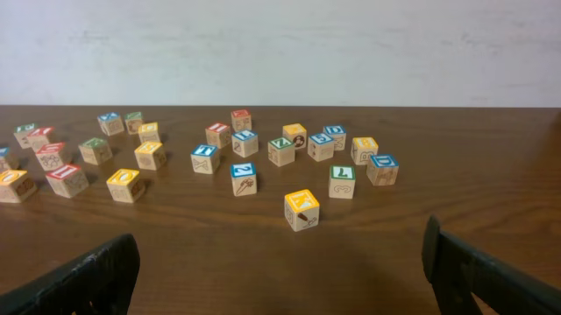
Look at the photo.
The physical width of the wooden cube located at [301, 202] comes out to 4.1 cm.
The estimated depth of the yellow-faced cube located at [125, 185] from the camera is 33.9 cm.
